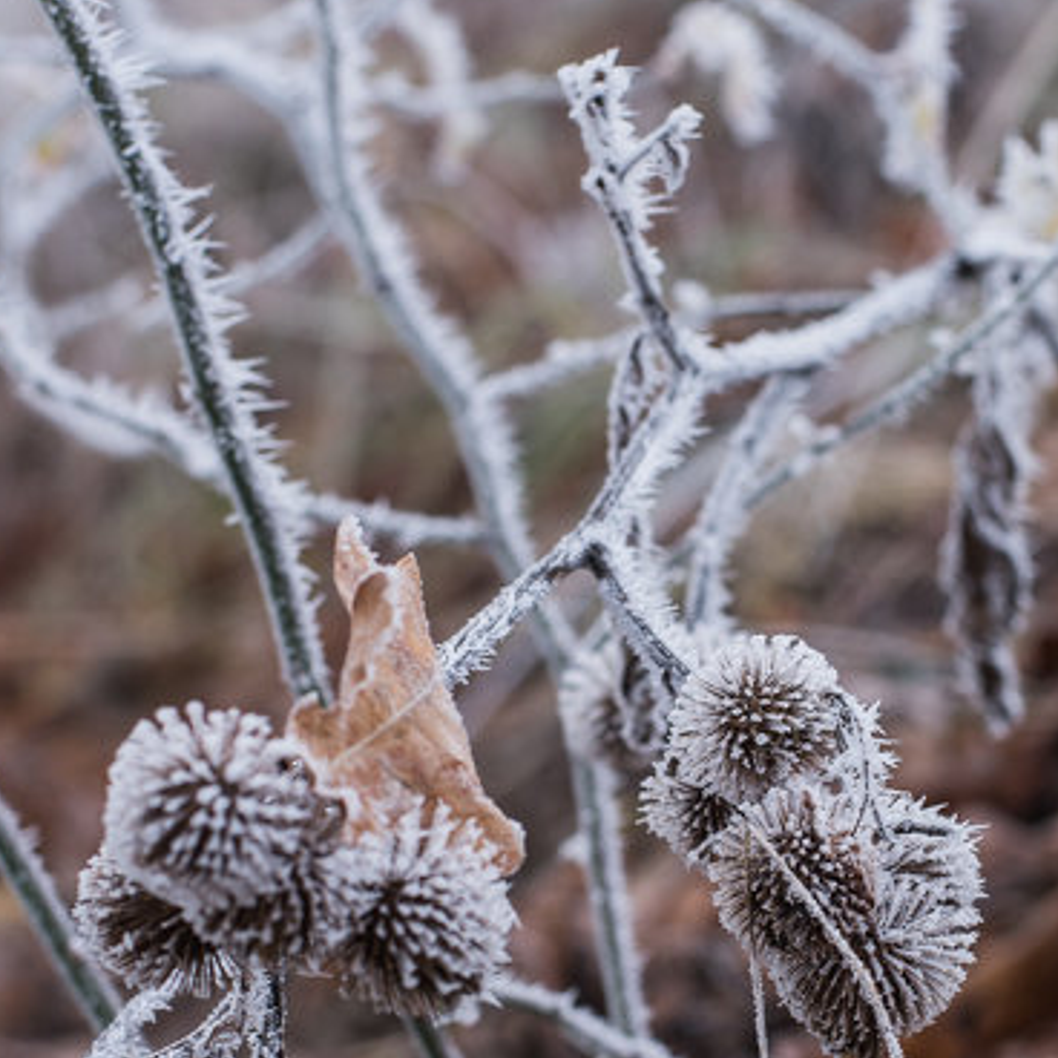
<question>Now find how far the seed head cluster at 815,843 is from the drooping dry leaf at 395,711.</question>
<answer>Approx. 4.1 cm</answer>
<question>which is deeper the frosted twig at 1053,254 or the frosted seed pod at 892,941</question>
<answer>The frosted twig</answer>
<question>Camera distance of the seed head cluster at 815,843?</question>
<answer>Approx. 29.0 cm</answer>
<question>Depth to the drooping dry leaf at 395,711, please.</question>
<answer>Approx. 28.9 cm</answer>
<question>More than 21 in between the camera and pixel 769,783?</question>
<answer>No</answer>
